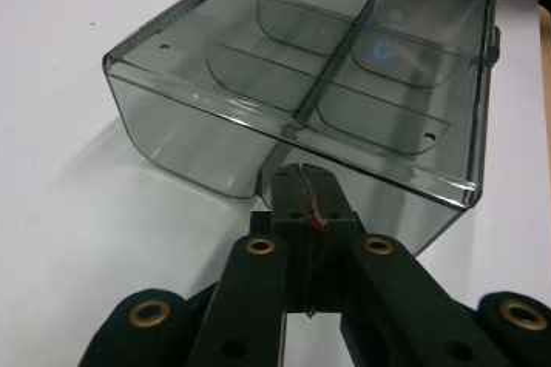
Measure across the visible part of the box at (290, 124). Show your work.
Actual span ≈ 12.9 cm
Endpoints: (125, 124), (485, 124)
Apparent span = 485 - 125 = 360 px
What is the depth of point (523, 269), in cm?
13.1
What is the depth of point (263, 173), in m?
0.117
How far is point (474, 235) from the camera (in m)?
0.139
